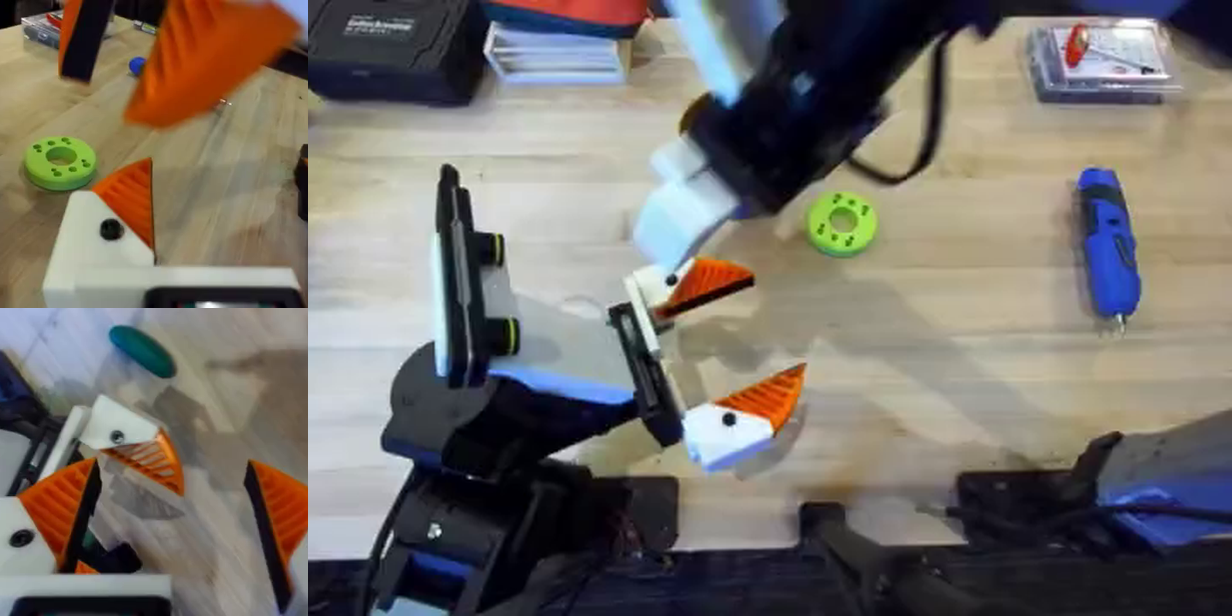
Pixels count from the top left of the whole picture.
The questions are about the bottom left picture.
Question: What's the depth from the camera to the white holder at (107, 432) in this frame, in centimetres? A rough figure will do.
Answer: About 24cm

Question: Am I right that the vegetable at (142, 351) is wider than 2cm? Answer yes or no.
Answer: Yes

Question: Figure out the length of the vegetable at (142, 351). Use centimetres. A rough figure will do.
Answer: About 9cm

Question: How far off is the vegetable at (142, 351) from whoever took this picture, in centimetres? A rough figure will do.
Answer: About 36cm

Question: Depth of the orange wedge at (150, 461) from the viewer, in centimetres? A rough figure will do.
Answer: About 25cm

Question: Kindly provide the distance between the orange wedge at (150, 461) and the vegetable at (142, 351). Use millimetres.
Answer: About 162mm

